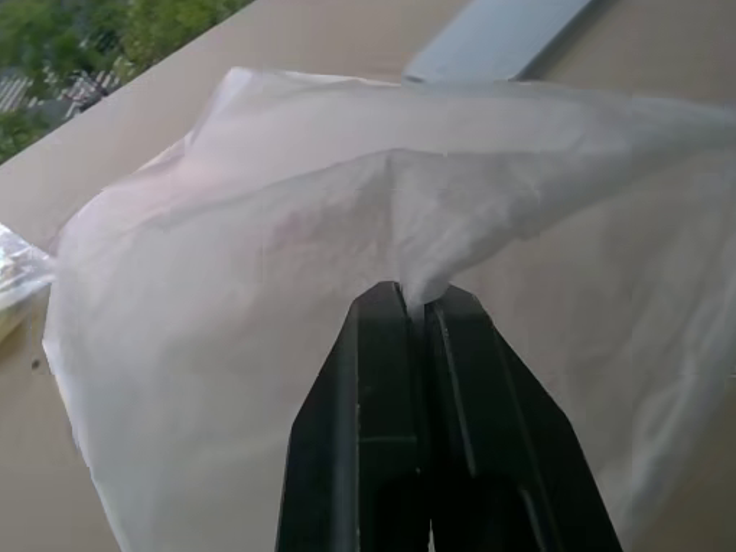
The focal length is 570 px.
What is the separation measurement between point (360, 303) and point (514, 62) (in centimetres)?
23.0

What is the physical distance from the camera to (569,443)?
2.54 inches

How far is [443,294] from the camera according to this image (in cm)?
8.6

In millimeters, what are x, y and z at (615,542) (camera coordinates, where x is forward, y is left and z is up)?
(58, -25, -27)

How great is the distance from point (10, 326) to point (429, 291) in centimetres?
28.4

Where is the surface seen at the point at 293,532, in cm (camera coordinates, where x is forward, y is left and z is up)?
(5.8, 0.8, -2.6)

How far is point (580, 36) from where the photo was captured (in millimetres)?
277

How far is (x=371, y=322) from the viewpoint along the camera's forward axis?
3.05 inches

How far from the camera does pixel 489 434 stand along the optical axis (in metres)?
0.063

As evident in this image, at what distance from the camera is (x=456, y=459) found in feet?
0.204

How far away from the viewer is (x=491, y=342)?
2.91 inches

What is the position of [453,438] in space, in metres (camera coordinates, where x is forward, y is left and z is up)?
(0.063, -0.009, -0.018)

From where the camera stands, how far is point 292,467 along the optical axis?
6.3cm

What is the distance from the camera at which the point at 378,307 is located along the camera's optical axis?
81mm
